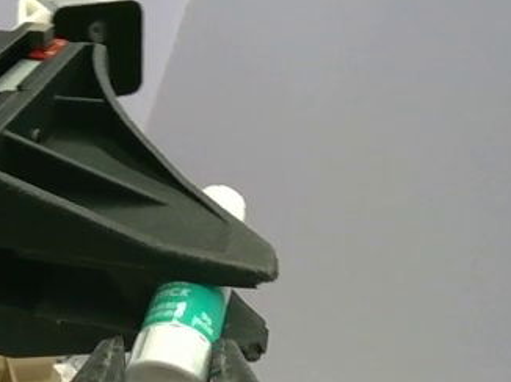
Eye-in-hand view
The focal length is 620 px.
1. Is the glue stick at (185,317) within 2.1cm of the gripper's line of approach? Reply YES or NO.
YES
